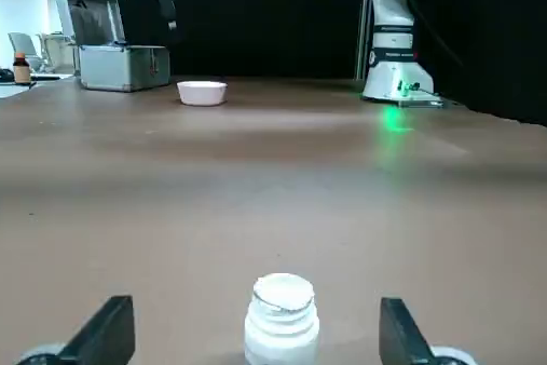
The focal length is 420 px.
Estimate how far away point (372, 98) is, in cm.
118.6
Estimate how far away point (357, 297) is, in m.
0.274
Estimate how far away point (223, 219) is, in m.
0.381
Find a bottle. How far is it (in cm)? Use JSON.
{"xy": [281, 342], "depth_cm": 17.5}
